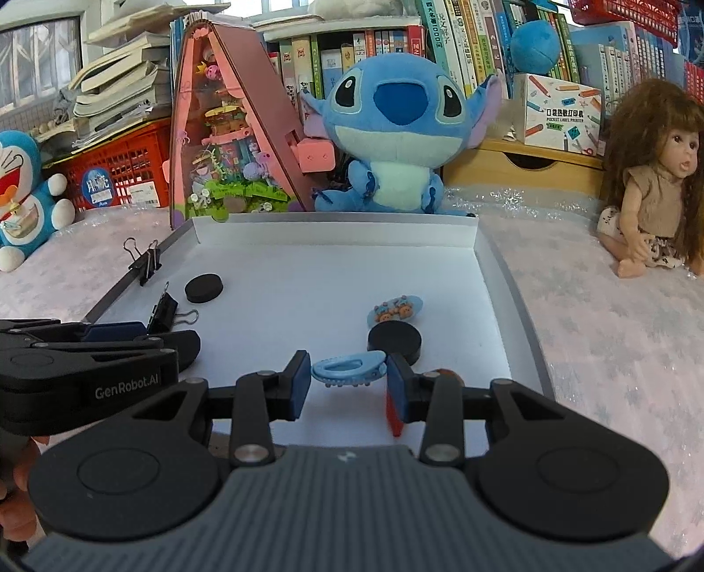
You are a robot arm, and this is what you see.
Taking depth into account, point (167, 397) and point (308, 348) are 5.4 inches apart.
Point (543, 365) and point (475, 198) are 10.7 inches apart.
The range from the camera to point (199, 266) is 11.6 inches.
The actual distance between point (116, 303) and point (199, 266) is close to 3.7 inches.
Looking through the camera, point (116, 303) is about 8.7 inches away.
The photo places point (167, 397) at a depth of 2.9 inches.
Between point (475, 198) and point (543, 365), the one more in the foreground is point (543, 365).
